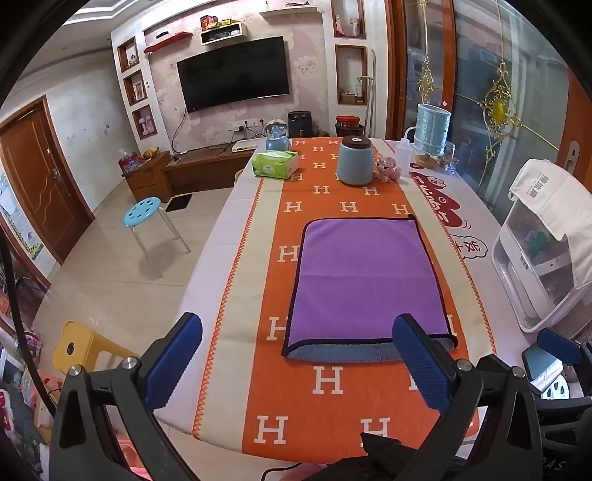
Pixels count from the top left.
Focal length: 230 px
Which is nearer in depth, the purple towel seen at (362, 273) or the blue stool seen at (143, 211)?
The purple towel.

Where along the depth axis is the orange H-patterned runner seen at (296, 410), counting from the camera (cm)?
27.3 cm.

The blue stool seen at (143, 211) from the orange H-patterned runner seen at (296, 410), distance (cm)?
150.7 cm.

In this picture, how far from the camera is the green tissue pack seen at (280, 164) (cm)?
69.8 cm.

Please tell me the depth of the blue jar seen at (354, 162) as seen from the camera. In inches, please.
24.3 in.

